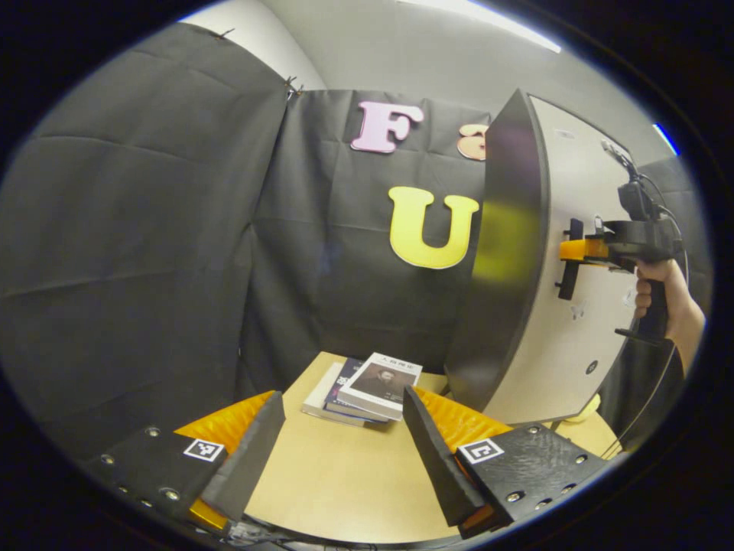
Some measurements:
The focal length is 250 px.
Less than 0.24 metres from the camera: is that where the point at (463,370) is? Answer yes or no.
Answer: No
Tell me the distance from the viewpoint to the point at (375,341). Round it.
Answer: 95 centimetres
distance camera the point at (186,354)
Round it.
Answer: 58 centimetres
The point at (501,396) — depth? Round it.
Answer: 39 centimetres
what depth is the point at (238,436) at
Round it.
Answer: 8 centimetres
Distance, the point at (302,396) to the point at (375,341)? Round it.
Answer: 41 centimetres
